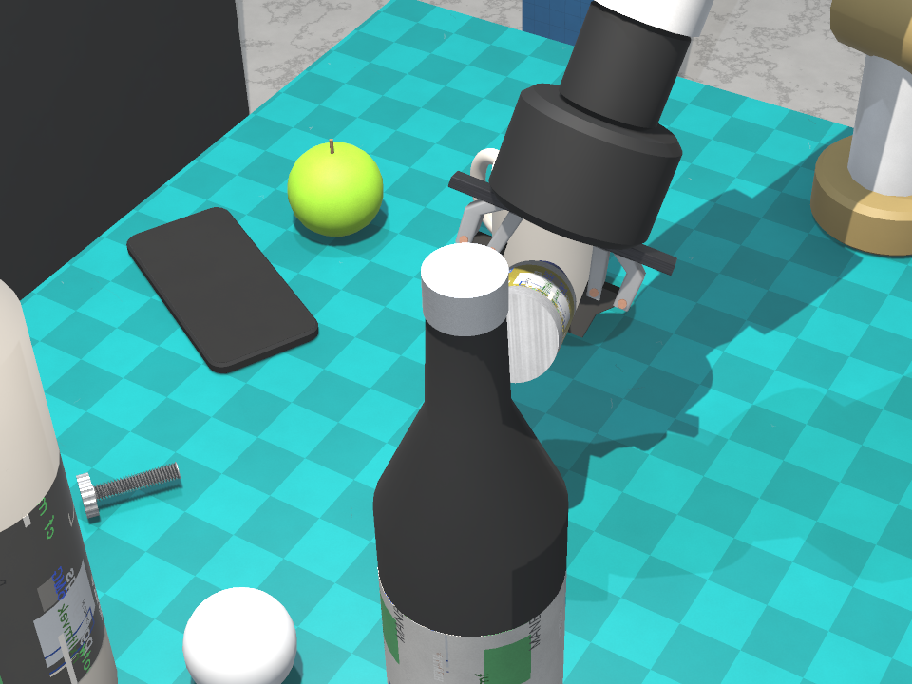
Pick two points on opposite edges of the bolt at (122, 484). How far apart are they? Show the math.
Actual span: about 5.3 cm
Edge pixels: (82, 496), (177, 470)
Span in pixels = sqrt((177 - 82)^2 + (496 - 470)^2) = 98 px
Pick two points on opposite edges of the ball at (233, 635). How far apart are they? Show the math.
Actual span: about 5.2 cm
Edge pixels: (183, 635), (295, 635)
Span in pixels = 295 - 183 = 112 px
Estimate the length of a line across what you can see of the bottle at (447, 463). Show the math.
Actual span: about 6.3 cm
Edge pixels: (388, 463), (554, 463)
Span in pixels = 554 - 388 = 166 px
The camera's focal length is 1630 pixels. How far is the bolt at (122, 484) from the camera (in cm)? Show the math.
Depth = focal length * actual span / span in pixels = 1630 * 5.3 / 98 = 88.2 cm
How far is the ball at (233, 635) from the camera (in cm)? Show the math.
Depth = focal length * actual span / span in pixels = 1630 * 5.2 / 112 = 75.7 cm
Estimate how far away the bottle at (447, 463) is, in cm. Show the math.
Depth = focal length * actual span / span in pixels = 1630 * 6.3 / 166 = 61.9 cm
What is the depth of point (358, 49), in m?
1.23
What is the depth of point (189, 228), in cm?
105.9
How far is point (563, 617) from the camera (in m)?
0.67
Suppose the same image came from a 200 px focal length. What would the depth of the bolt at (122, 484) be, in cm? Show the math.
Depth = focal length * actual span / span in pixels = 200 * 5.3 / 98 = 10.8 cm
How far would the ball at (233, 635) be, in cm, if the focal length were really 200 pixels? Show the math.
Depth = focal length * actual span / span in pixels = 200 * 5.2 / 112 = 9.3 cm
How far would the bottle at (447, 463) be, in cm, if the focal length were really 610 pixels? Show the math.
Depth = focal length * actual span / span in pixels = 610 * 6.3 / 166 = 23.2 cm
